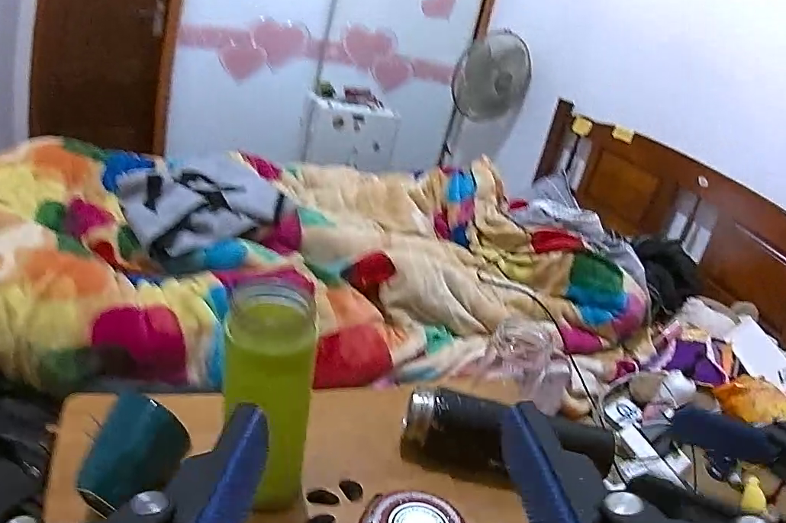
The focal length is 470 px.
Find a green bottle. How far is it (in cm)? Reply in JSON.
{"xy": [271, 334], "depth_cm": 27.7}
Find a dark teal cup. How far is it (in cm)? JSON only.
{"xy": [140, 447], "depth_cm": 29.7}
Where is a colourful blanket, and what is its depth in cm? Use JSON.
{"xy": [402, 258], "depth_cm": 84.1}
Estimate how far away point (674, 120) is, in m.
1.290
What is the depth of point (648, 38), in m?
1.330
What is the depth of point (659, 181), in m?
1.349
